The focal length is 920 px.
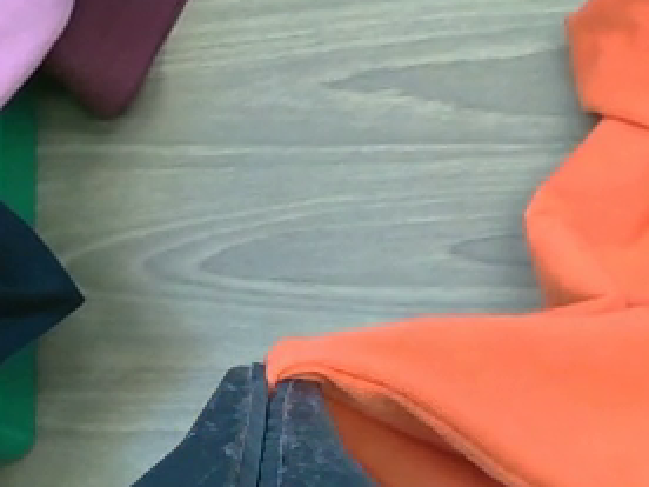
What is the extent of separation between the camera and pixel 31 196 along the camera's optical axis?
374 millimetres

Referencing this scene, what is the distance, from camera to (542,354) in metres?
0.254

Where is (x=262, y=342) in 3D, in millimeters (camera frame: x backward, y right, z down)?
(-336, -23, 36)

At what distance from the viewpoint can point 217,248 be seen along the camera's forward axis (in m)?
0.354

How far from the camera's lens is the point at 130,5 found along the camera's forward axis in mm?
384

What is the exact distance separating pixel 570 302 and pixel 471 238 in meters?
0.057

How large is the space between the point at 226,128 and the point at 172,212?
4.1cm

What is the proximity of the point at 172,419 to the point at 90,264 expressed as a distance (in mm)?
74

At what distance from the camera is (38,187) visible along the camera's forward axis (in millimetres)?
383

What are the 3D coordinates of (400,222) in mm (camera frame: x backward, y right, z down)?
(-342, 28, -8)

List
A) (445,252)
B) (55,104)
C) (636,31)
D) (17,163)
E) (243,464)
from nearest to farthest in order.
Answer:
(243,464) < (636,31) < (445,252) < (17,163) < (55,104)

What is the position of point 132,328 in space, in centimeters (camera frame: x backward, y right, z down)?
(-34.8, -7.3, 3.2)

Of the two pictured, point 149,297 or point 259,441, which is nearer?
point 259,441

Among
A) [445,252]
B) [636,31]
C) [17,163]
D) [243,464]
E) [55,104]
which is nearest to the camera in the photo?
[243,464]

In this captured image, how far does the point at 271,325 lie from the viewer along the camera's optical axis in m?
0.337

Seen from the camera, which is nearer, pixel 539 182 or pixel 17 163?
pixel 539 182

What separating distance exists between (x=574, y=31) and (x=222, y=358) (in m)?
0.172

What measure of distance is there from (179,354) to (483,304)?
11.2cm

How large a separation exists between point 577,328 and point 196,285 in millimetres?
150

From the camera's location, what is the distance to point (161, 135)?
0.380m

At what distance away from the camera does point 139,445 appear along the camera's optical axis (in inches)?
12.96

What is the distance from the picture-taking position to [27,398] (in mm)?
329
